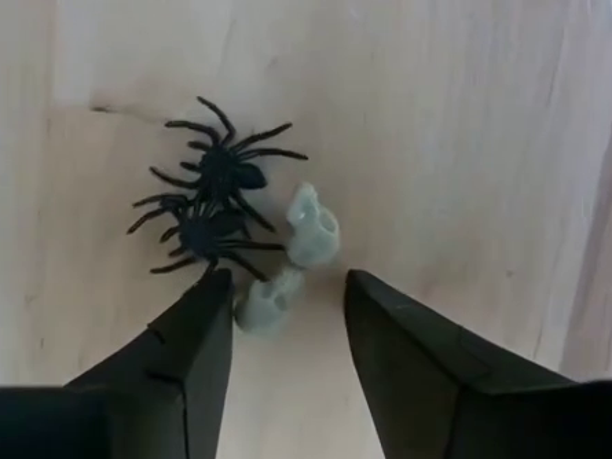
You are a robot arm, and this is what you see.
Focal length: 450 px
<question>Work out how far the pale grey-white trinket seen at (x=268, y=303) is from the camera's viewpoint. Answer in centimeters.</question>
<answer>11</answer>
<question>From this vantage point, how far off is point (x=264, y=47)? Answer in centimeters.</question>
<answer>10</answer>
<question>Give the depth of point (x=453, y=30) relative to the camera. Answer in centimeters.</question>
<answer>10</answer>
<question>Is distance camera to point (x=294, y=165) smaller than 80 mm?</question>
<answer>No</answer>
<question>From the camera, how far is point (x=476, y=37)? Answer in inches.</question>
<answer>4</answer>
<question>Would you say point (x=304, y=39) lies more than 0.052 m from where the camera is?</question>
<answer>Yes</answer>
